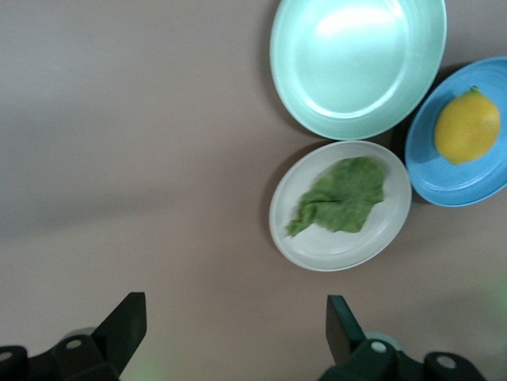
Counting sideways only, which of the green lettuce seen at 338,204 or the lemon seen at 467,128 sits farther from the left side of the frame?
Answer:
the lemon
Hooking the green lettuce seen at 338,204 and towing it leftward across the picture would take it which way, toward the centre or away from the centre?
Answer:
toward the centre
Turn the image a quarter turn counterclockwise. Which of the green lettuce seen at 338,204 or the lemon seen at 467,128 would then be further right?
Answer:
the green lettuce
